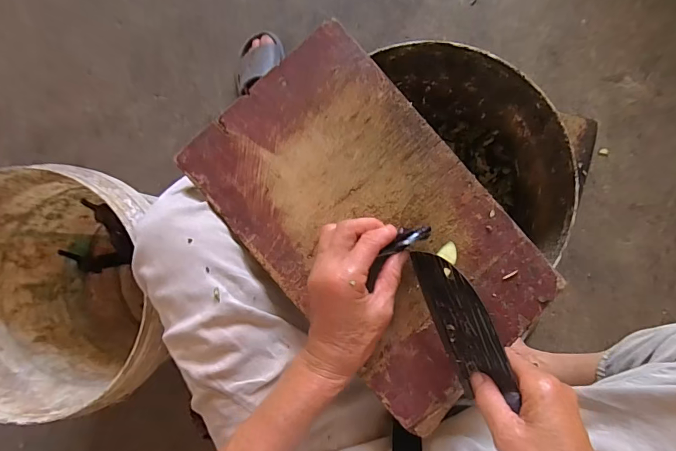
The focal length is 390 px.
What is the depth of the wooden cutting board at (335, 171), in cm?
38.2
